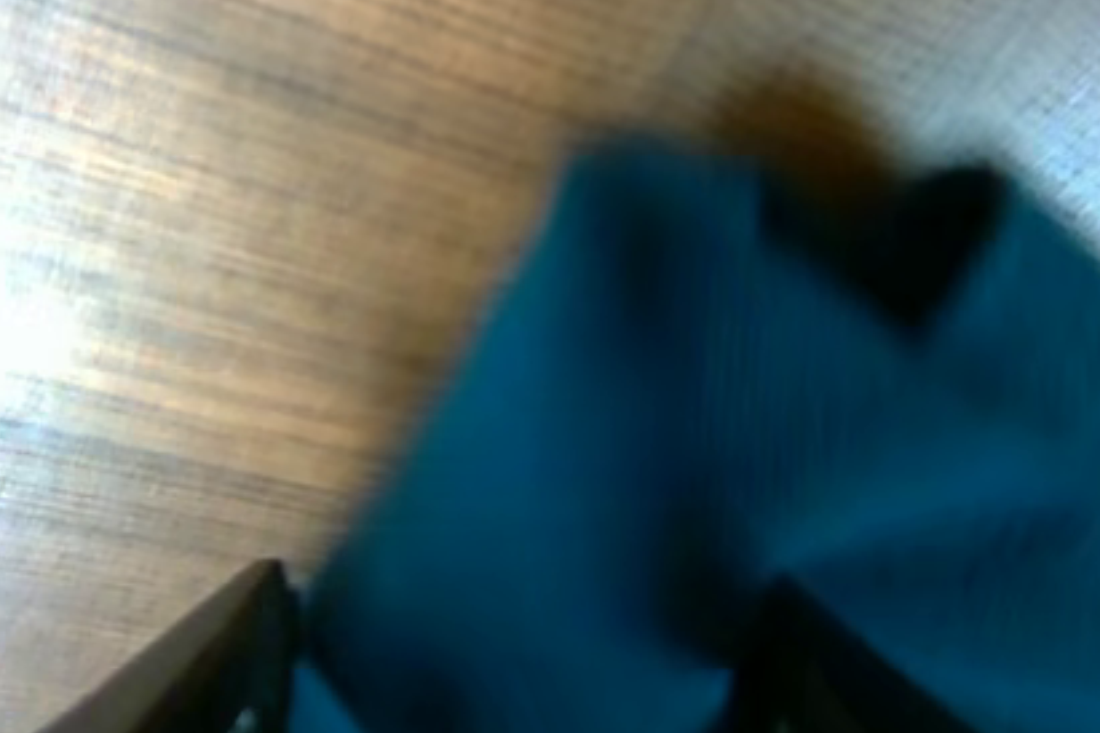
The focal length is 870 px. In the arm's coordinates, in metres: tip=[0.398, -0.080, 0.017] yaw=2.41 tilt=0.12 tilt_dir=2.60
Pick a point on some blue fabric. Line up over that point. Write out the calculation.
Blue fabric: pixel (1034, 498)
Spot straight below the gripper: (497, 504)
Gap right in the picture ≈ 0.078 m
Gap up in the picture ≈ -0.007 m
Picture right, in the arm's axes = (cos(yaw), sin(yaw)) = (cos(2.41), sin(2.41)) = (-0.744, 0.668)
Picture up, in the arm's axes = (-sin(yaw), cos(yaw)) = (-0.668, -0.744)
Move = gap right × picture right + gap up × picture up = 0.078 × (-0.744, 0.668) + (-0.007) × (-0.668, -0.744) = (-0.053, 0.057) m
Goal = tip + move = (0.398, -0.080) + (-0.053, 0.057) = (0.345, -0.023) m
Distance to move = √((-0.053)² + 0.057²) = 0.078 m
Lined up already (within 0.02 m)? 0.078 ≥ 0.02, so no
